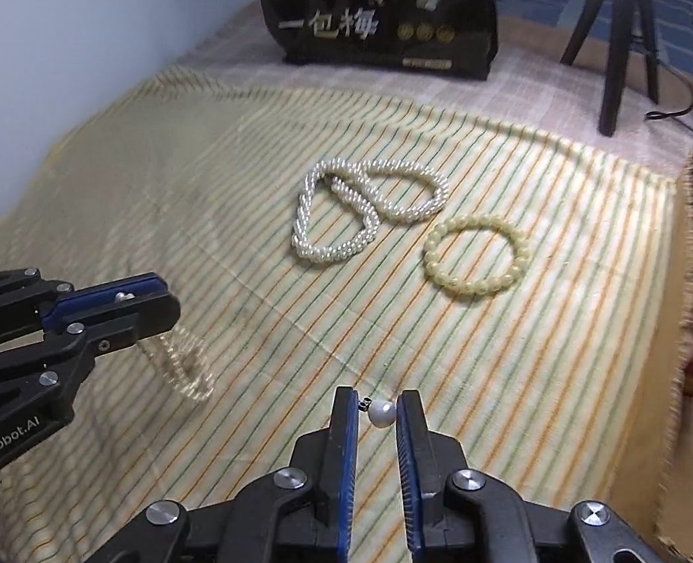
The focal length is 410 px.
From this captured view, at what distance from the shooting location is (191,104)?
0.391 meters

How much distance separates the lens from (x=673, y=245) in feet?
0.592

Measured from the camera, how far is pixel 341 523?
7.1 cm

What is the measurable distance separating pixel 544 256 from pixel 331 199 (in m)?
0.143

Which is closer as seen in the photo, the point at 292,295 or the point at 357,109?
the point at 292,295

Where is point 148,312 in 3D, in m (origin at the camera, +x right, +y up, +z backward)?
(-0.083, -0.012, -0.158)

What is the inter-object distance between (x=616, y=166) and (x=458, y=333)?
0.611ft

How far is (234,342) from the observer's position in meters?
0.224

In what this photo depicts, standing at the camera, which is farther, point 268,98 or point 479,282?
point 268,98

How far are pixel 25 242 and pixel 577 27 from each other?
59.9 cm

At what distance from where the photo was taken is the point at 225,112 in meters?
0.365

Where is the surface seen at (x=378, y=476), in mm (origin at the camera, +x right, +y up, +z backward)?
(14, -88, -170)

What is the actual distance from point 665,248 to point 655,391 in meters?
0.127

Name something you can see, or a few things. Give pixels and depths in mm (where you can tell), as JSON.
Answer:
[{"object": "pale yellow bead bracelet", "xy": [471, 262]}, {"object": "long pearl necklace", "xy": [361, 208]}, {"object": "single white pearl", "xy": [382, 414], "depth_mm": 122}, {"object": "striped cloth", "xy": [535, 349], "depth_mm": 188}]

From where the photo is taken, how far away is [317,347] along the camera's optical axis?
0.213 meters

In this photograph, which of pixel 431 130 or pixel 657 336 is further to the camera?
pixel 431 130

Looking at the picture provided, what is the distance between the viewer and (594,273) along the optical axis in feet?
0.675

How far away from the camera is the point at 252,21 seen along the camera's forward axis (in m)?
0.528
